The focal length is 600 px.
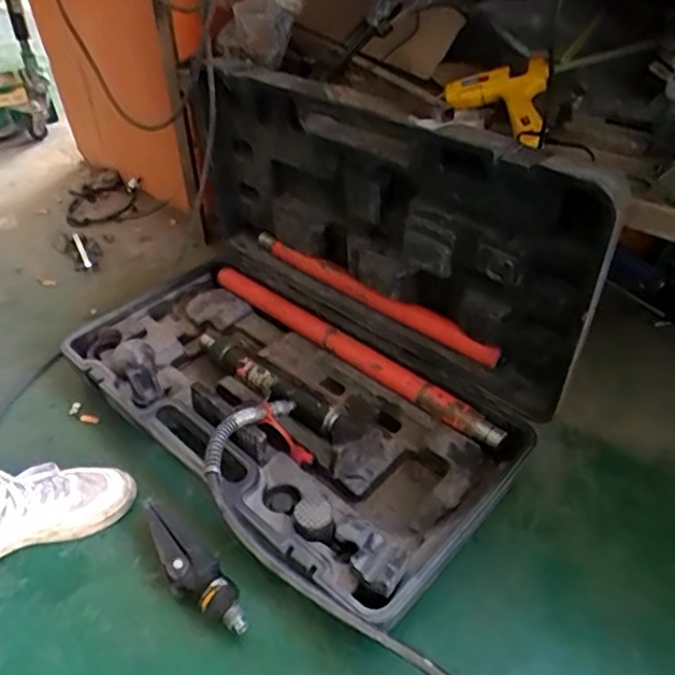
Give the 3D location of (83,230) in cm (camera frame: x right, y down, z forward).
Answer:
(-63.3, -26.6, 148.6)

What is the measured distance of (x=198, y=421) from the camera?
2.952ft

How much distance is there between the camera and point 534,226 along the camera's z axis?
737 millimetres

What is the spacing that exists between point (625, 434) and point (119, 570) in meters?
0.788

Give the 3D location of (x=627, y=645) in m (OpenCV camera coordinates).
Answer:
(0.348, 0.370, 0.717)

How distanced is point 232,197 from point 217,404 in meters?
0.511

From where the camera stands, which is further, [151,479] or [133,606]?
[151,479]

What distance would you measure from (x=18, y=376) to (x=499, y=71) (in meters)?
1.032

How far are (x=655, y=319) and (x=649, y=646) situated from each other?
620 mm

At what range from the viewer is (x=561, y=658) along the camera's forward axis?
0.709 meters

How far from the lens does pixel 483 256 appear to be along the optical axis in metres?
0.806

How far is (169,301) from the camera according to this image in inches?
46.96

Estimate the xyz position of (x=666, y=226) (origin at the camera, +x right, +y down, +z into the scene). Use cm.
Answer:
(40.2, -13.6, 72.8)

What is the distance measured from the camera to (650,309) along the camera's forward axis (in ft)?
3.759

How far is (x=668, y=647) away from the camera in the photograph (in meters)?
0.713

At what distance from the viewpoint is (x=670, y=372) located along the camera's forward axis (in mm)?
1029

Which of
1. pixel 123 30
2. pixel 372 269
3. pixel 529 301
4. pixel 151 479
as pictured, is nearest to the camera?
pixel 529 301

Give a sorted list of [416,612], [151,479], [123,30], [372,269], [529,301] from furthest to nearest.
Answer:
1. [123,30]
2. [372,269]
3. [151,479]
4. [529,301]
5. [416,612]

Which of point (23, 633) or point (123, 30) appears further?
point (123, 30)

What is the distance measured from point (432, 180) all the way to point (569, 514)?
0.507 m

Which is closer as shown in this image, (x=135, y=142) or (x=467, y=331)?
(x=467, y=331)

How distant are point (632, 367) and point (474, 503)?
0.442 metres

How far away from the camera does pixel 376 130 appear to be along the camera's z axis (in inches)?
32.92
